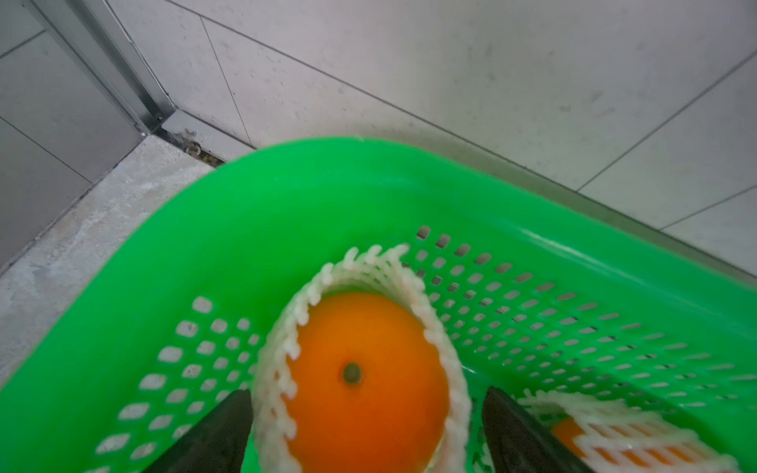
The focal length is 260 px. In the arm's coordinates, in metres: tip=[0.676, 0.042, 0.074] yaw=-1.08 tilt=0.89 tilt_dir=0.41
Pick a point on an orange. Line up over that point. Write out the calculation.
Orange: pixel (359, 381)
Where the gripper would land: (369, 396)
Error right in the image ~ -0.004 m
Error up in the image ~ 0.005 m
Image right, in the arm's axes = (cos(yaw), sin(yaw)) = (cos(-1.08), sin(-1.08)) = (0.471, -0.882)
Image up, in the arm's axes = (-sin(yaw), cos(yaw)) = (0.882, 0.471)
Move = error right * image right + error up * image up = -0.004 * (0.471, -0.882) + 0.005 * (0.882, 0.471) = (0.003, 0.006) m
New position = tip + move = (0.676, 0.042) + (0.003, 0.006) = (0.679, 0.048) m
Length of the move = sqrt(0.003**2 + 0.006**2) = 0.007 m
Already lined up (within 0.02 m)? 0.007 < 0.02, so yes
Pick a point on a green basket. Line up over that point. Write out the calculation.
Green basket: pixel (286, 213)
Where the gripper would land: (369, 396)
Error right in the image ~ -0.029 m
Error up in the image ~ 0.051 m
Image right, in the arm's axes = (cos(yaw), sin(yaw)) = (cos(-1.08), sin(-1.08)) = (0.471, -0.882)
Image up, in the arm's axes = (-sin(yaw), cos(yaw)) = (0.882, 0.471)
Move = error right * image right + error up * image up = -0.029 * (0.471, -0.882) + 0.051 * (0.882, 0.471) = (0.031, 0.050) m
New position = tip + move = (0.676, 0.042) + (0.031, 0.050) = (0.707, 0.092) m
Length of the move = sqrt(0.031**2 + 0.050**2) = 0.059 m
Already lined up (within 0.02 m)? 0.059 >= 0.02, so no
